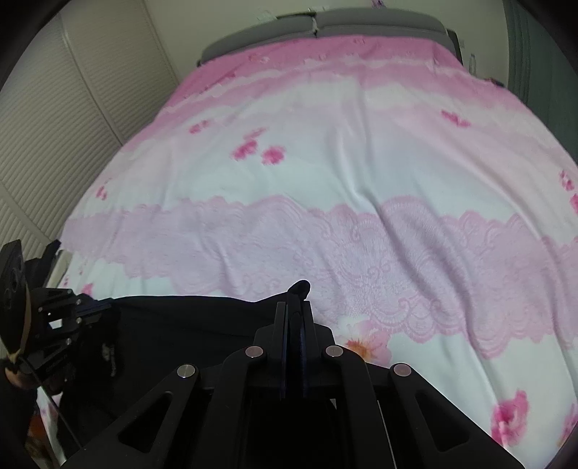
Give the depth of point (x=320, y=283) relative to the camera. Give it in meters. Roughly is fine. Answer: Approximately 0.19m.
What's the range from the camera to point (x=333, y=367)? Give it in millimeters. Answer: Approximately 70mm.
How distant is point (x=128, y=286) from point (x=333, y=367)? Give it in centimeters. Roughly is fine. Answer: Approximately 30cm.
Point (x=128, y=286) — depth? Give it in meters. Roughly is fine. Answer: Approximately 0.24m.
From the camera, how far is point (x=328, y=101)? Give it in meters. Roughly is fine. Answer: Approximately 0.35m.
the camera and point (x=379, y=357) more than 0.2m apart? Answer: Nope.
